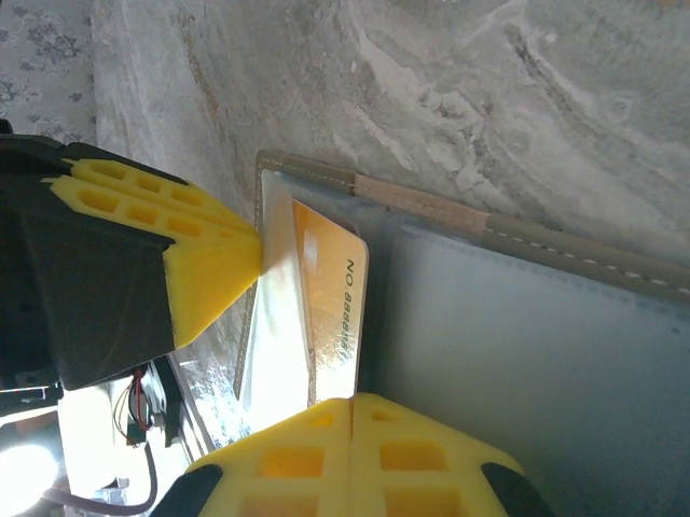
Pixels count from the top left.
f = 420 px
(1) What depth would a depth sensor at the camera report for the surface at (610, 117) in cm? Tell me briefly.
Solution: About 6.3 cm.
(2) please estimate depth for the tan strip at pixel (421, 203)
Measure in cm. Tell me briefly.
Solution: Around 9.6 cm.
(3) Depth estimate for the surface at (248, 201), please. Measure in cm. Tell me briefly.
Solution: It's about 17.2 cm away.
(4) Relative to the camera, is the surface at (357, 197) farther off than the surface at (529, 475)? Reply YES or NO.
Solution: YES
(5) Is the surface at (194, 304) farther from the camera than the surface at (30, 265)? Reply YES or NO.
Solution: YES
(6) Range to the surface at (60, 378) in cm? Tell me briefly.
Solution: Its depth is about 12.2 cm.
